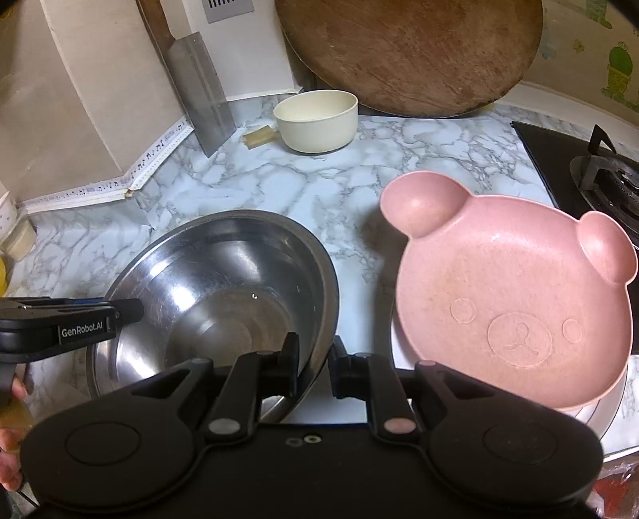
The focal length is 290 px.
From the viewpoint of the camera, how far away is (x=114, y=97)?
0.236m

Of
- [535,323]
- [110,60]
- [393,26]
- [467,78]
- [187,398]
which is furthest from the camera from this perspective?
[467,78]

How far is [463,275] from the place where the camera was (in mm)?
194

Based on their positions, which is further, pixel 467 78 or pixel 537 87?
pixel 537 87

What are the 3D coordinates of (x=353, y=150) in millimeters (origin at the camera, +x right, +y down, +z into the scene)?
(51, -153, 353)

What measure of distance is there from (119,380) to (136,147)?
0.916 feet

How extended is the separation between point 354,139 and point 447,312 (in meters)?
0.279

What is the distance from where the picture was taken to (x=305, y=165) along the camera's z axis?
348 millimetres

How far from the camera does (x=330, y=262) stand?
154 mm

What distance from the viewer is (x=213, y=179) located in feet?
1.198

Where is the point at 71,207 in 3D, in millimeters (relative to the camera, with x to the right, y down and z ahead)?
(-356, -94, 323)

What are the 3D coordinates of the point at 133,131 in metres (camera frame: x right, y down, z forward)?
(-0.217, -0.168, 0.281)

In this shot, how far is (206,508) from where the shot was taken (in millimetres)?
34

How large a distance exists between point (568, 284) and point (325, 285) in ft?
0.631

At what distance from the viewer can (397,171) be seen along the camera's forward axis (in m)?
0.317

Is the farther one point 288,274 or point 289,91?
point 289,91

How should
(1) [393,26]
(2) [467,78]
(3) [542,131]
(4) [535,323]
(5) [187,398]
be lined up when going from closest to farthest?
1. (5) [187,398]
2. (4) [535,323]
3. (1) [393,26]
4. (2) [467,78]
5. (3) [542,131]

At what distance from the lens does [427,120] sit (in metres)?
0.386

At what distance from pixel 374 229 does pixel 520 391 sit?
0.186 m

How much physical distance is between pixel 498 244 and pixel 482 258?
0.020 m

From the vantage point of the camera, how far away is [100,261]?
31.3cm

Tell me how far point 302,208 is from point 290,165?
0.284 ft

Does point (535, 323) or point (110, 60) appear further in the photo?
point (110, 60)
